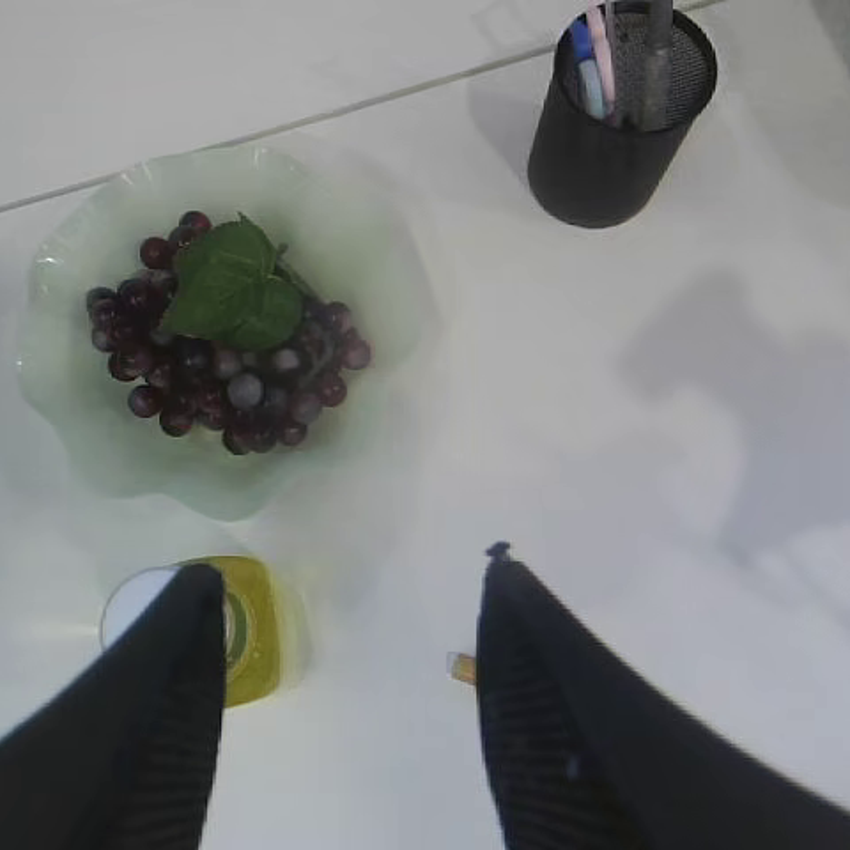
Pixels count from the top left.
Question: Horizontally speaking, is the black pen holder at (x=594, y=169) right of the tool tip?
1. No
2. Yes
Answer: 2. Yes

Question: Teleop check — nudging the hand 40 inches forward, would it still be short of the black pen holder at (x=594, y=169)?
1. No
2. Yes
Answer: 1. No

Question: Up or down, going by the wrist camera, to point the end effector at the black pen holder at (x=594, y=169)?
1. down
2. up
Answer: 2. up

